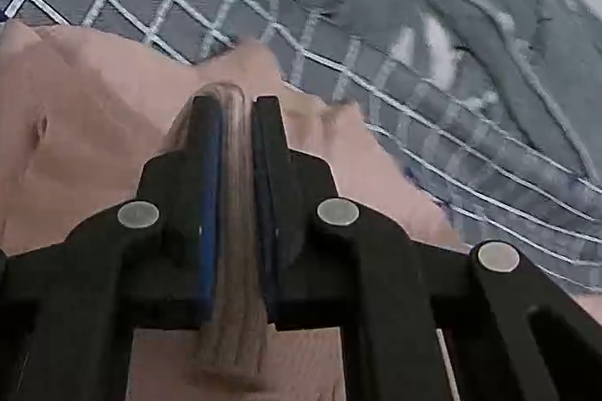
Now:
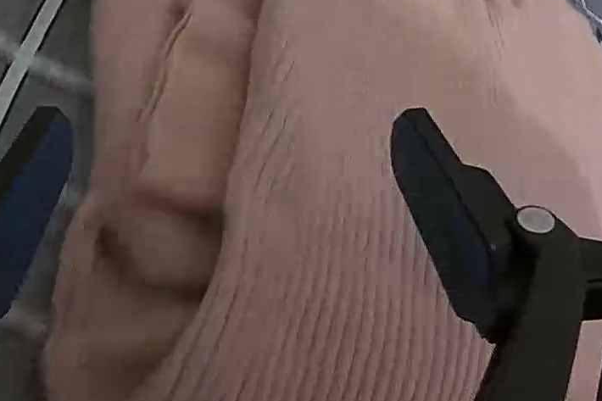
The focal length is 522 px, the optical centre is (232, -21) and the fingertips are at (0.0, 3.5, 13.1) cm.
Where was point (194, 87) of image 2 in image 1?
[42, 199]
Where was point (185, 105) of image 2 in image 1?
[34, 212]
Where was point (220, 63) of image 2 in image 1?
[65, 181]
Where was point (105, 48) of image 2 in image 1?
out of view
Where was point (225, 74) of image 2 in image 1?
[68, 190]
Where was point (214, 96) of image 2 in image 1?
[58, 207]
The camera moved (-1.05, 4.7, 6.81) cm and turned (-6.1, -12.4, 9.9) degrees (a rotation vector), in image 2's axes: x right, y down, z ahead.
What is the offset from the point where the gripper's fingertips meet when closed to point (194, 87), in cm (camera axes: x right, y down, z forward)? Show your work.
In image 1: (42, 199)
Lens distortion: too large to triangulate
Depth: about 14.4 cm
Right of the camera = (x - centre x) * depth / focal length = (194 - 232) * 14.4 / 522 = -1.0 cm
Down from the camera = (y - centre y) * depth / focal length = (87 - (-21)) * 14.4 / 522 = 3.0 cm
From the fingertips = (right, down, depth) - fingertips = (-1.0, 3.0, 14.4) - (0.0, 3.5, 13.1) = (-1.0, -0.5, 1.3) cm
Between the fingers? maybe
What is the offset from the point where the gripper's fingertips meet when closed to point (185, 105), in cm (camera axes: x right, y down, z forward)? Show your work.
In image 1: (34, 212)
Lens distortion: too large to triangulate
Depth: about 13.9 cm
Right of the camera = (x - centre x) * depth / focal length = (185 - 232) * 13.9 / 522 = -1.3 cm
Down from the camera = (y - centre y) * depth / focal length = (105 - (-21)) * 13.9 / 522 = 3.4 cm
From the fingertips = (right, down, depth) - fingertips = (-1.3, 3.4, 13.9) - (0.0, 3.5, 13.1) = (-1.3, -0.1, 0.8) cm
Between the fingers? maybe
